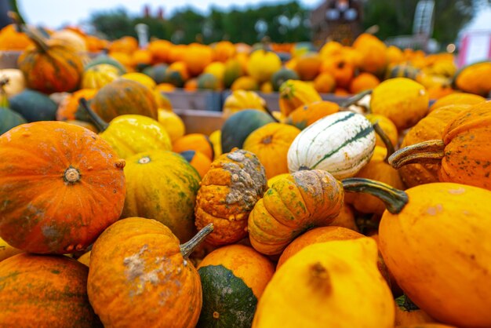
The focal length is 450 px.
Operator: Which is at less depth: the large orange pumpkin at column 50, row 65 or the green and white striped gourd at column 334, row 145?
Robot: the green and white striped gourd
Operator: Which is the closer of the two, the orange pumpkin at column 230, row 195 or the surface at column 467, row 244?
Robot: the surface at column 467, row 244
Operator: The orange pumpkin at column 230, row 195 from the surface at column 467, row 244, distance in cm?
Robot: roughly 22.0 cm
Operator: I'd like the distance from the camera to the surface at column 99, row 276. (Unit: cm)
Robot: roughly 36.9 cm
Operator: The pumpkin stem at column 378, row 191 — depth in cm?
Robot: roughly 38.1 cm
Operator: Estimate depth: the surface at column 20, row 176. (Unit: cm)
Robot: roughly 37.6 cm
